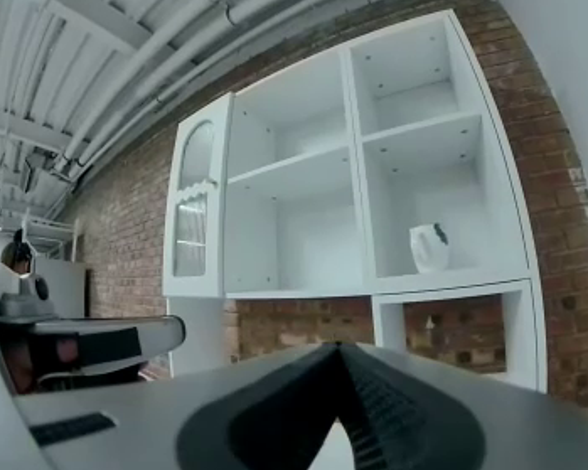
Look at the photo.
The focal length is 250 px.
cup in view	Yes
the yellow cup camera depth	No yellow cup in view
